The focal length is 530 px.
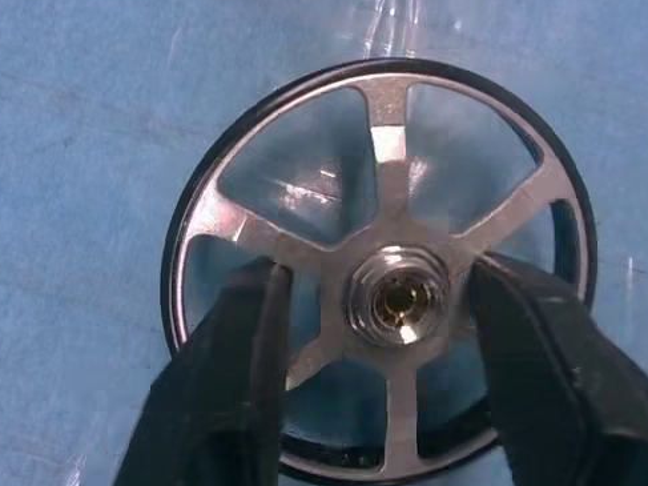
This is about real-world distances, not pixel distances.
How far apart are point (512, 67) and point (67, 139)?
0.357 ft

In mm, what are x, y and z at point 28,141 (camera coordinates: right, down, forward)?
(-71, -24, 123)

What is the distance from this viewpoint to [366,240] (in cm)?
10.1

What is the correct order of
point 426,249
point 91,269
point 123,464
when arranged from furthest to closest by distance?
point 91,269, point 426,249, point 123,464

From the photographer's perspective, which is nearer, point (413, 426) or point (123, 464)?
point (123, 464)

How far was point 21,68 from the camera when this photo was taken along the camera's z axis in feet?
0.41

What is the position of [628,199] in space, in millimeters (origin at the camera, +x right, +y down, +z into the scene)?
(73, -11, 124)

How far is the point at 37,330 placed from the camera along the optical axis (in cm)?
12.2

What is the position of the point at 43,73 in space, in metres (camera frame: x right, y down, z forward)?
(-0.068, -0.041, 0.123)

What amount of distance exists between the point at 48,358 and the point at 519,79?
130 millimetres

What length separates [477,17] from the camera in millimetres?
125

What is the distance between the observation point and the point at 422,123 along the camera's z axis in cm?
12.7

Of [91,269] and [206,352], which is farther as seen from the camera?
[91,269]

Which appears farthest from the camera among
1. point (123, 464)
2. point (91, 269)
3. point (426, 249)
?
point (91, 269)

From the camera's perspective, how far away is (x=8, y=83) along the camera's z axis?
12.3 cm

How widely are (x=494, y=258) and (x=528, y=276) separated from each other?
0.044 ft

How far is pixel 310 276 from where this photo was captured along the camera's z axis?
0.10 metres

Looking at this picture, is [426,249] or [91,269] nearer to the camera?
[426,249]

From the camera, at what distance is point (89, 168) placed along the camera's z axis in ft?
0.40

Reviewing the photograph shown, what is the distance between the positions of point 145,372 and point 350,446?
5.0 cm

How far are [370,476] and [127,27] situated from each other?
117mm

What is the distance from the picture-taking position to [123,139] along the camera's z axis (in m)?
0.12

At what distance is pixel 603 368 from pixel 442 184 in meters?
0.06
